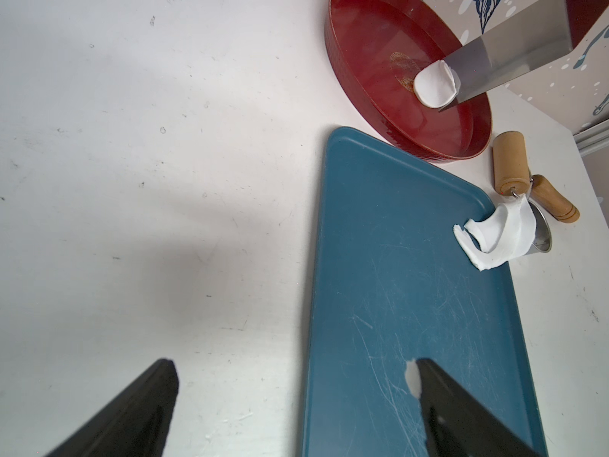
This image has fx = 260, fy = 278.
The spot at column 243, row 262 vs the spot at column 584, row 97, which is nearer the lens? Answer in a sentence.
Answer: Comparing how far the spot at column 243, row 262 and the spot at column 584, row 97 are from the camera, the nearer is the spot at column 243, row 262.
The spot at column 105, row 372 vs the spot at column 512, row 314, which is nearer the lens? Answer in a sentence.
Answer: Comparing how far the spot at column 105, row 372 and the spot at column 512, row 314 are from the camera, the nearer is the spot at column 105, row 372.
The spot at column 453, row 111 vs the spot at column 491, row 372, which is nearer the lens? Answer in a sentence.
Answer: Comparing how far the spot at column 453, row 111 and the spot at column 491, row 372 are from the camera, the nearer is the spot at column 491, row 372.
How far off is the spot at column 197, row 417 from whoever took this picture? Answer in a sentence.
Answer: Relative to the camera, the spot at column 197, row 417 sits at a depth of 0.159 metres.
How far is the spot at column 197, row 417 located from the spot at column 453, row 111? Answer in a sentence.
Answer: distance from the spot at column 197, row 417 to the spot at column 453, row 111 is roughly 0.489 metres
